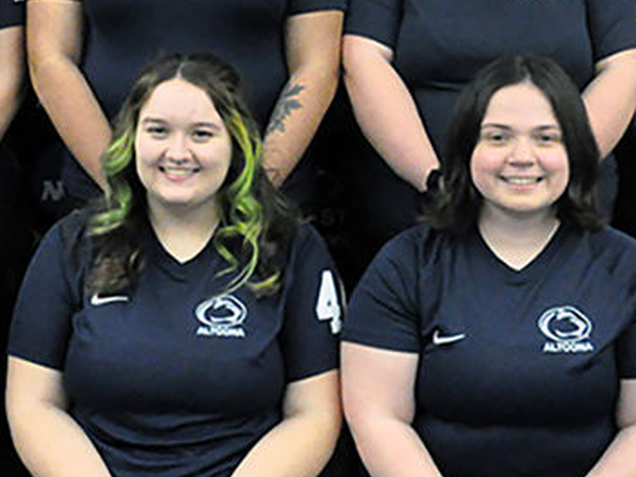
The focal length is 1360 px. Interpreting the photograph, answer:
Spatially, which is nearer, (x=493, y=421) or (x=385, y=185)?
(x=493, y=421)

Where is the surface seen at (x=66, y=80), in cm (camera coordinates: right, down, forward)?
(-49, -31, 264)

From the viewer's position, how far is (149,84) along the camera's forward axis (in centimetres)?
212

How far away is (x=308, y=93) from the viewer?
265 cm

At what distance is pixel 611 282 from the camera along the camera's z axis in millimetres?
2104

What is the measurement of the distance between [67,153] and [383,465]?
1.09 m

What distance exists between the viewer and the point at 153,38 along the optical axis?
2.63 meters

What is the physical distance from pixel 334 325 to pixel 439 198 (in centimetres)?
26

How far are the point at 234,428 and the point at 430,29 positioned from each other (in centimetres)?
91

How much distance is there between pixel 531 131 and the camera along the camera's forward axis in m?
2.06

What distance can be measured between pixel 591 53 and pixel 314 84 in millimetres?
540

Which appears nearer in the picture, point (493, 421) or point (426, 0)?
point (493, 421)

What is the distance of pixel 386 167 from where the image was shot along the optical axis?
110 inches

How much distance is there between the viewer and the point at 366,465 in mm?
2110

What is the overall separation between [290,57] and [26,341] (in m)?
0.87

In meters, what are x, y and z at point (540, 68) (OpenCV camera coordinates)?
(0.34, -0.26, 2.09)

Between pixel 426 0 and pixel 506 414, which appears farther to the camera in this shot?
pixel 426 0

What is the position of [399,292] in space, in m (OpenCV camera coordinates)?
(0.13, 0.08, 2.11)

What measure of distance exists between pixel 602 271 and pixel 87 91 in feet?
3.57

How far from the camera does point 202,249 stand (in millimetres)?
2138

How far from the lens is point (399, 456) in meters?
2.08
